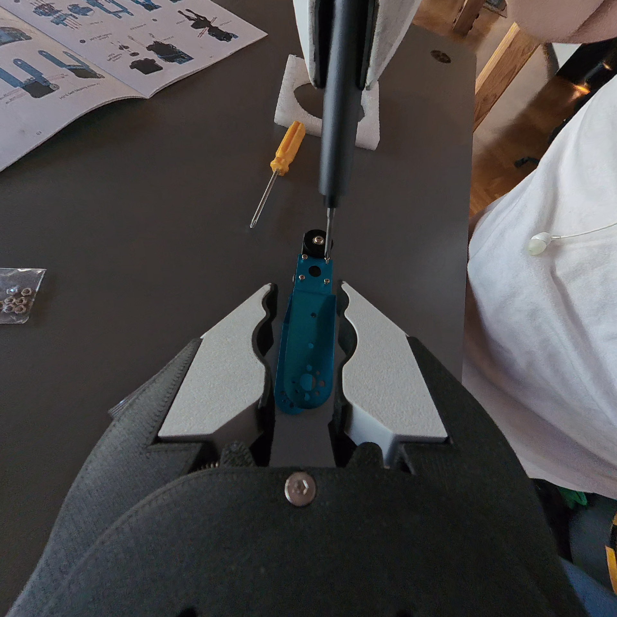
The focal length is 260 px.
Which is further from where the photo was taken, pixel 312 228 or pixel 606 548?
pixel 606 548

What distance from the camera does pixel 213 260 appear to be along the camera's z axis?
0.672ft

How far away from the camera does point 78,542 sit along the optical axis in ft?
0.153

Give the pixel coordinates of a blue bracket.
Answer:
(308, 350)

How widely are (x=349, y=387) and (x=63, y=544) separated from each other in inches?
2.60

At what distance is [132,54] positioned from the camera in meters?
0.275

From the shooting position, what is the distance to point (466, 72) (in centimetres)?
41.8

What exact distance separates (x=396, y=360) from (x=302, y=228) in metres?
0.178

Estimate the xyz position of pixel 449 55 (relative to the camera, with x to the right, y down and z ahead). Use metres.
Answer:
(0.235, -0.422, 0.432)

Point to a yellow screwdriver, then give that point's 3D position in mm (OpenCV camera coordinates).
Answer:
(283, 150), at (-24, -152, 249)

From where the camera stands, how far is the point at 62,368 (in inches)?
6.18

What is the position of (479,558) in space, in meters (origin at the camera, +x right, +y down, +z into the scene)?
(0.027, 0.040, 0.042)

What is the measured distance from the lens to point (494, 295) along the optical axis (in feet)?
0.777

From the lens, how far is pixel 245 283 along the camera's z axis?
0.665 ft

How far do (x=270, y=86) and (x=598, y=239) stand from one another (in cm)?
35.2

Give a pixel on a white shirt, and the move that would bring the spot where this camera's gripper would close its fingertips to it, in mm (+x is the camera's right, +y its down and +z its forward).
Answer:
[534, 300], offset (183, 8, 56)

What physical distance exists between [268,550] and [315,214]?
23.9 cm

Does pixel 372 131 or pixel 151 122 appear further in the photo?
pixel 372 131

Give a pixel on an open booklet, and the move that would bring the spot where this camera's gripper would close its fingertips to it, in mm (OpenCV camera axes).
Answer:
(100, 50), offset (-214, -252, 115)

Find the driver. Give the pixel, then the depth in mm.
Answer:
(335, 133), 116 mm

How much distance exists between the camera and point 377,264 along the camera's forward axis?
0.235 metres
